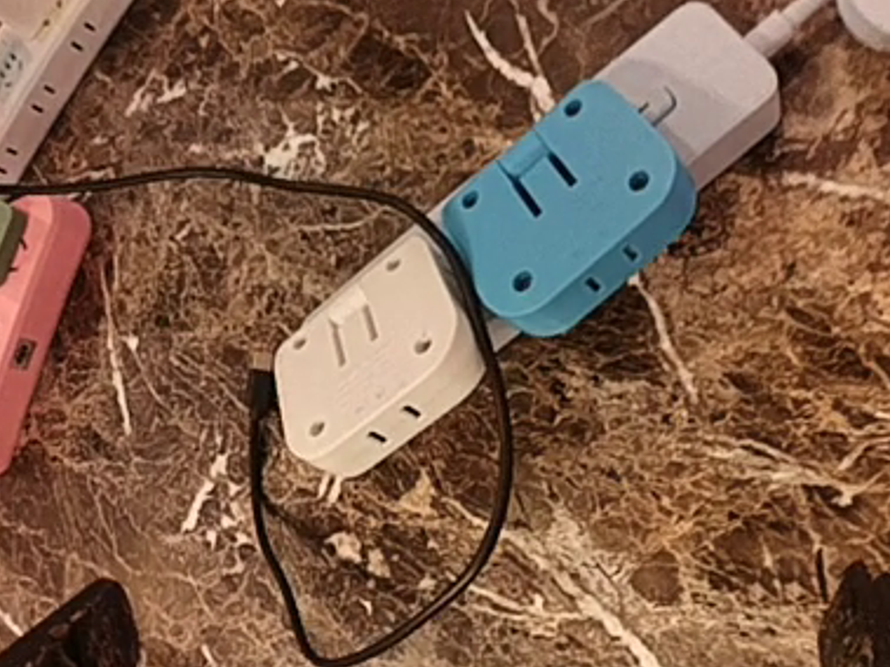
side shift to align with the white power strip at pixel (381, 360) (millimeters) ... 27 to the left
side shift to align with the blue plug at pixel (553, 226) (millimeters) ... 19 to the right
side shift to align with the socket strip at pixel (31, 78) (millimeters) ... 247 to the left
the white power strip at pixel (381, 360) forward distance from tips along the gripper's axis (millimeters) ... 118
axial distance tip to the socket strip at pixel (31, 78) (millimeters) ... 327
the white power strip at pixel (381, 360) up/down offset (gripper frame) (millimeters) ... 39 down
